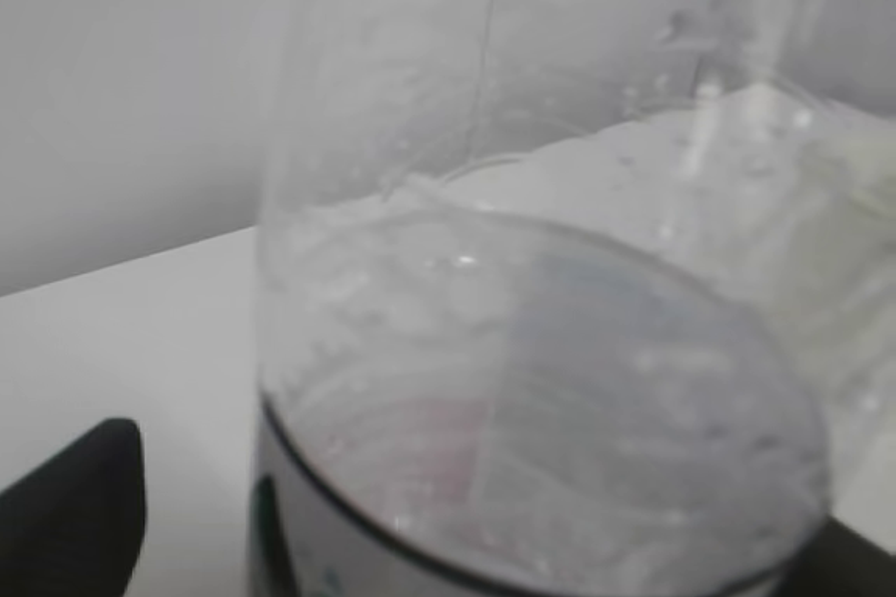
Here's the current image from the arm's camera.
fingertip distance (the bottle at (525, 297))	228 millimeters
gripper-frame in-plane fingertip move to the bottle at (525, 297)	right by 53 millimeters, down by 67 millimeters
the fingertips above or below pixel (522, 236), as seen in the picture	below
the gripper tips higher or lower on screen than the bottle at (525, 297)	lower
